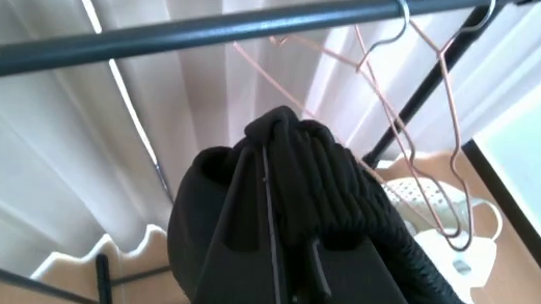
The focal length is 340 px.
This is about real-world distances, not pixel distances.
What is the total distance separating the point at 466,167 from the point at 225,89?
1.458m

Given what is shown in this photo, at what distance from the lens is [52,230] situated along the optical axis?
3.539 feet

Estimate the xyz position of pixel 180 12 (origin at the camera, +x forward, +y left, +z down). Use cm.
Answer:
(58.5, 15.6, -23.9)

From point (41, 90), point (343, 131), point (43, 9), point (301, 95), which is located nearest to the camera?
point (43, 9)

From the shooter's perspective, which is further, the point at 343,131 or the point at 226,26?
the point at 343,131

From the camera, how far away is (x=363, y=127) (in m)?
1.214

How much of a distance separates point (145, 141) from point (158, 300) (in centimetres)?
75.6

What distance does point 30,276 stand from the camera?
4.187 feet

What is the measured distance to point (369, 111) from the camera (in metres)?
1.127

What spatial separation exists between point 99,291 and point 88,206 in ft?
1.527

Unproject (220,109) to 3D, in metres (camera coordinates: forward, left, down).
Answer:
(0.856, 0.126, -0.107)

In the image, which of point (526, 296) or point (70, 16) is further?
point (526, 296)

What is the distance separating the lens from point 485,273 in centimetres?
109.3

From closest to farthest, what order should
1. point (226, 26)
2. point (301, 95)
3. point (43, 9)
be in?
1. point (226, 26)
2. point (43, 9)
3. point (301, 95)

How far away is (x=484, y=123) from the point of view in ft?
5.225

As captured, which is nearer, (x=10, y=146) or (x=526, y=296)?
(x=10, y=146)

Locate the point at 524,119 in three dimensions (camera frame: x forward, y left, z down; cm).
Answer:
(146.8, -105.1, -13.2)

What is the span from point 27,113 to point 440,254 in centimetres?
121.8

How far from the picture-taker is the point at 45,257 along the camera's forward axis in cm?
128.0

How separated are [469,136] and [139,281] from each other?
1.643 meters

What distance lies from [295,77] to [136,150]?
440 mm

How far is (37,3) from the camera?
0.489 m

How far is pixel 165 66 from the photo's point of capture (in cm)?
68.6
